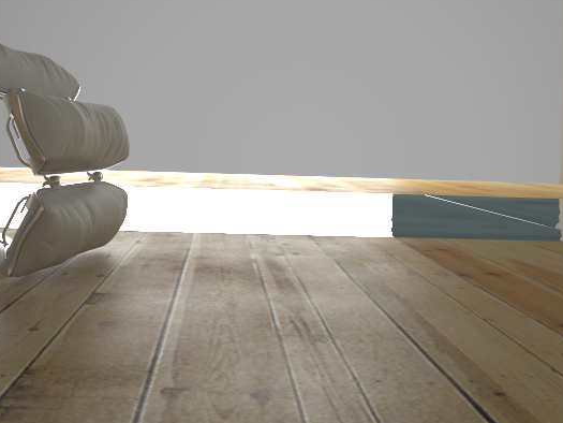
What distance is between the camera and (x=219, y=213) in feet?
10.4

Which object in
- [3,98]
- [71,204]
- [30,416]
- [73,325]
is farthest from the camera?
[71,204]

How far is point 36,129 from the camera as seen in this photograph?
1.47 metres

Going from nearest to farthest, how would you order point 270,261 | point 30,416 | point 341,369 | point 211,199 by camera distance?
point 30,416
point 341,369
point 270,261
point 211,199

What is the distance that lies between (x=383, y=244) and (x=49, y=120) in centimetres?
104

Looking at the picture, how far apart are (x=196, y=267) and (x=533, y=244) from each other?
1.03 meters

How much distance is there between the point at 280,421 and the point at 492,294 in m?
0.81

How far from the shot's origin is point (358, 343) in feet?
3.70

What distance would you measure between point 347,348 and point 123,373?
0.89 ft

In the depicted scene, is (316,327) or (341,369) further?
(316,327)

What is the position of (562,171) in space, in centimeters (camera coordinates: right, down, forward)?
(226, -32, 762)

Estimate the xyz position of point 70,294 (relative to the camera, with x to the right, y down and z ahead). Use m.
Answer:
(-0.31, 0.12, 1.42)

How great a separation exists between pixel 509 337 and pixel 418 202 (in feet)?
9.95

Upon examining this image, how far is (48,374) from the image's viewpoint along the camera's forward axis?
94cm

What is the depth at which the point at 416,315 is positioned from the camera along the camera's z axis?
4.36ft

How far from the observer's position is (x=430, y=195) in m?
4.83

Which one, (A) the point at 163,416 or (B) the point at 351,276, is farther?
(B) the point at 351,276

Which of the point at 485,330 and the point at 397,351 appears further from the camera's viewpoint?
the point at 485,330

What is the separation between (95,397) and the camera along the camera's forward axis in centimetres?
86

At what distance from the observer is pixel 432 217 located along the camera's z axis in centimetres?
327

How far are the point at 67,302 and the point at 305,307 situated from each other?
1.09ft

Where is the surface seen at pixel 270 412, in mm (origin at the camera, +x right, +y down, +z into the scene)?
(-9, 170, 828)

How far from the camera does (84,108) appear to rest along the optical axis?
1.69 meters
